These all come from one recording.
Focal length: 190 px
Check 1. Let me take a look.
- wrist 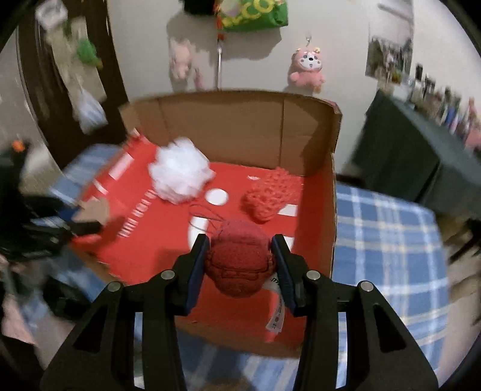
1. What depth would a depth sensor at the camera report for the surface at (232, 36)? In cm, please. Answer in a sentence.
I'd say 77.3 centimetres.
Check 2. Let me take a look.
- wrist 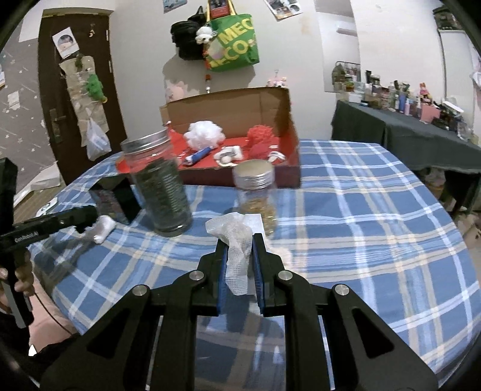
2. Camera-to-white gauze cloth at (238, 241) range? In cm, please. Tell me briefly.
Looks like 10.5 centimetres.
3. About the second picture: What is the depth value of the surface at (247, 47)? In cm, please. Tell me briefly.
85.1 centimetres from the camera.
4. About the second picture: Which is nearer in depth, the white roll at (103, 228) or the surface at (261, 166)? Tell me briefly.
The surface at (261, 166), I think.
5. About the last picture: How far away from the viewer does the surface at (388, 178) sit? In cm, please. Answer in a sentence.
The camera is 26.2 centimetres from the surface at (388, 178).
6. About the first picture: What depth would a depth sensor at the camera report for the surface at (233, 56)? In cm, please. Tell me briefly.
Around 87.7 centimetres.
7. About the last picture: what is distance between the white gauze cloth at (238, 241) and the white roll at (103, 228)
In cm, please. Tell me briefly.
About 23.4 centimetres, straight-line.
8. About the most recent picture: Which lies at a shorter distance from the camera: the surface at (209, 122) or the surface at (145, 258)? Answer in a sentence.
The surface at (145, 258) is nearer.
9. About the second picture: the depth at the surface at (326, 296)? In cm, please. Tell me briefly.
Roughly 6.5 centimetres.
